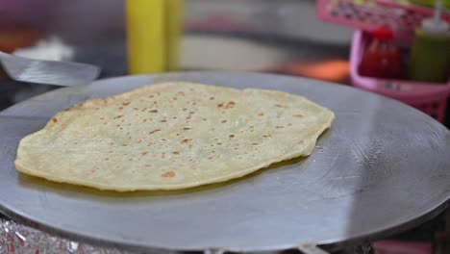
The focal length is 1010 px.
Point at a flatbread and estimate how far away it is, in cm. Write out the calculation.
Position in the image: (171, 137)
Edge pixels: (18, 154), (333, 116)
Size in the image = sqrt((333 - 18)^2 + (154 - 116)^2) = 317 px
Actual size ≈ 27.0 cm
Distance = focal length * actual size / size in the image = 1010 * 27.0 / 317 = 86.0 cm
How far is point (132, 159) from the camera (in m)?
0.818
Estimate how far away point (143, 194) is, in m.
0.773
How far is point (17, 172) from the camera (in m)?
0.799
